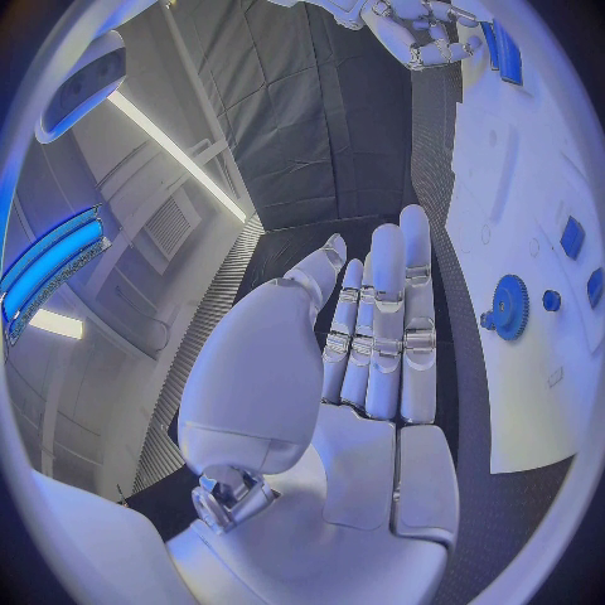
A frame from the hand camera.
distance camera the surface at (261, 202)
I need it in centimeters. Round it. 137 centimeters.
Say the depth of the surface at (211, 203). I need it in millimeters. 1959 millimeters.
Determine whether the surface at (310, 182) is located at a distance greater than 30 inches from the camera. Yes.
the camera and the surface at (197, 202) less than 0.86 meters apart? No.
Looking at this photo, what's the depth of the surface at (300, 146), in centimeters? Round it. 100 centimeters.
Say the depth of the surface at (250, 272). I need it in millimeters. 1339 millimeters.
